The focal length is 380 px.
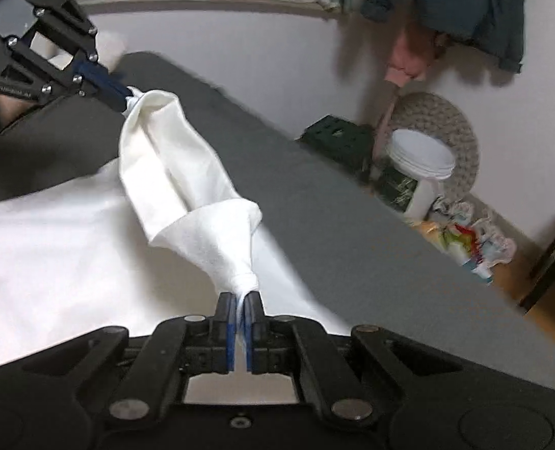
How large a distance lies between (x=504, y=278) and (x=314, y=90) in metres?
0.989

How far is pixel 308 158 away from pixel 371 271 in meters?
0.211

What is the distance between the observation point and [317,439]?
5.2 cm

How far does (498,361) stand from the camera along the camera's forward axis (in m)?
0.305

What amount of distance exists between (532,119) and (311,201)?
1.188 meters

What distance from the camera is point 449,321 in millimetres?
337

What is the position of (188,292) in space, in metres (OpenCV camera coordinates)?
(-0.073, 0.056, 0.304)

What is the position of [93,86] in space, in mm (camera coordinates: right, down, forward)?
(-135, -103, 244)

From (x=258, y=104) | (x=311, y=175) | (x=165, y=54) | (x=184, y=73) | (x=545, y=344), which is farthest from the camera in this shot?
(x=258, y=104)

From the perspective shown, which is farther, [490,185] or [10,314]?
[490,185]

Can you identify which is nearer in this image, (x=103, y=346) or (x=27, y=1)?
(x=103, y=346)

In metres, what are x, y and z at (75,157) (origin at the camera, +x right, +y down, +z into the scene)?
(-0.252, -0.084, 0.423)

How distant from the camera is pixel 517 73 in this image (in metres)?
1.062

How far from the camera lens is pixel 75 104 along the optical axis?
53.7 cm

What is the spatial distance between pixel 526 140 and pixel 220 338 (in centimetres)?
147.8

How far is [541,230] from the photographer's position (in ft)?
4.025

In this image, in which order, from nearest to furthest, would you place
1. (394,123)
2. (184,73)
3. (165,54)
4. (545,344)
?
(545,344) → (184,73) → (165,54) → (394,123)

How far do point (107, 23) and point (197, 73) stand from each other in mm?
308

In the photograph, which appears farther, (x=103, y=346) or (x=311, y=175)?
(x=311, y=175)

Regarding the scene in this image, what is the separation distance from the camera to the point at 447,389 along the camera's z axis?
0.061 meters

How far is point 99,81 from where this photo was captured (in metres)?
0.243

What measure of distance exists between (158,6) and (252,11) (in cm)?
29.1

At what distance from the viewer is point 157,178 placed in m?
0.199
